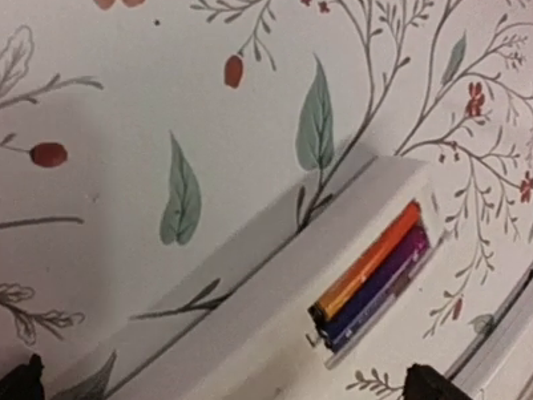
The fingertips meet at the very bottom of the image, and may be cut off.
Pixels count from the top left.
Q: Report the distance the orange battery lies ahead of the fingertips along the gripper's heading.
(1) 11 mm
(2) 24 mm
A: (2)
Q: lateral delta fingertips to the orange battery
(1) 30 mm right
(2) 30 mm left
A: (1)
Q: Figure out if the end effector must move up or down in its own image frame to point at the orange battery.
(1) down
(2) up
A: (2)
